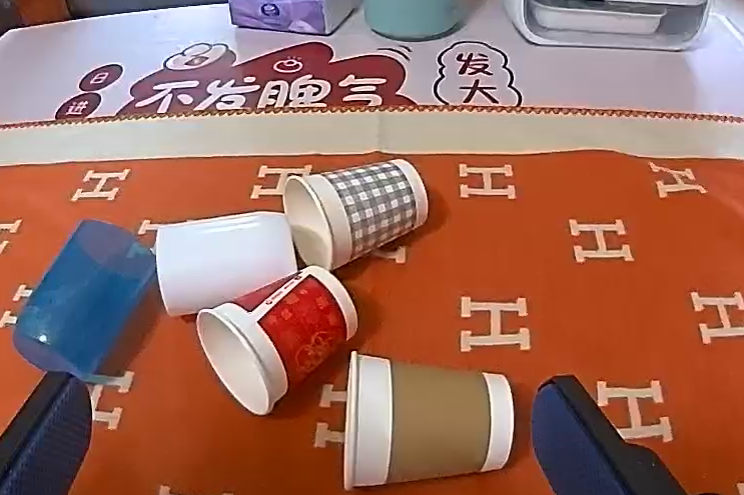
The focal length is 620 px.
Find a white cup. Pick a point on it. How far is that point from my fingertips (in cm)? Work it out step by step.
Where the fingertips would meet: pixel (316, 393), depth ≈ 12.9 cm
White cup: pixel (225, 259), depth ≈ 41.0 cm
Ahead = object depth - fingertip depth = 41.0 - 12.9 = 28.1 cm
Right of the fingertips ≈ -5.9 cm
Down from the fingertips ≈ -1.3 cm
Straight-line distance = √(ahead² + right² + down²) = √(28.1² + (-5.9)² + (-1.3)²) = 28.7 cm
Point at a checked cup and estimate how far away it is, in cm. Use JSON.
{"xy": [357, 209], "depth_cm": 41.9}
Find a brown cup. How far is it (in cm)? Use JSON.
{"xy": [431, 422], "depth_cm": 29.6}
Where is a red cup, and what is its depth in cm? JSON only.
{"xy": [280, 337], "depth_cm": 34.6}
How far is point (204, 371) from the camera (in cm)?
40.2
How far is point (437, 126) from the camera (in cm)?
57.8
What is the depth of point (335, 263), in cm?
42.4
